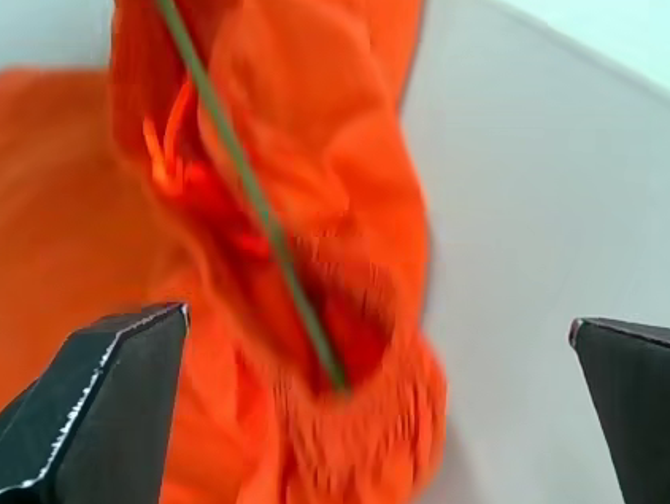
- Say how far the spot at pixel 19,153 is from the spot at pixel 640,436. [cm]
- 34.9 cm
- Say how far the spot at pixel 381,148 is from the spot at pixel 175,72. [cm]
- 9.4 cm
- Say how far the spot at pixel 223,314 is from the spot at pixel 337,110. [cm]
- 11.5 cm
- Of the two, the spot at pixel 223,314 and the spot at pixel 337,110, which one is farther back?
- The spot at pixel 337,110
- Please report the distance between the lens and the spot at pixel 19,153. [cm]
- 34.6 cm
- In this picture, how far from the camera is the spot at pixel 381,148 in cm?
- 28.4 cm
